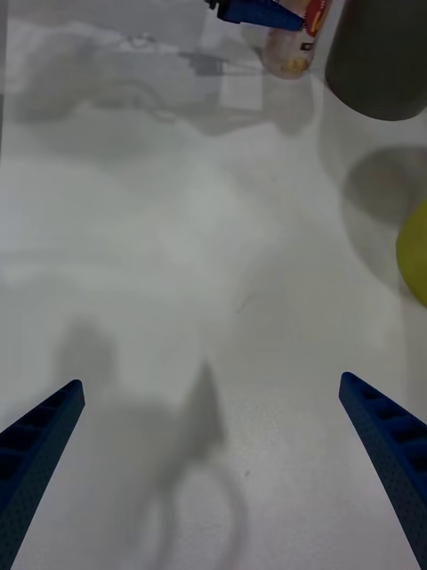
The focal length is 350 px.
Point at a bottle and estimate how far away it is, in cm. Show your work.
Pixel: (284, 54)
Opposite edges: (271, 29), (314, 42)
Size in pixels = √((314 - 271)² + (42 - 29)²) = 45 px
Real size ≈ 6.0 cm
Depth = focal length × real size / size in pixels = 350 × 6.0 / 45 = 46.7 cm
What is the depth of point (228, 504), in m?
0.283
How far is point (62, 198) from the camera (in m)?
0.371
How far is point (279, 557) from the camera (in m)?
0.275
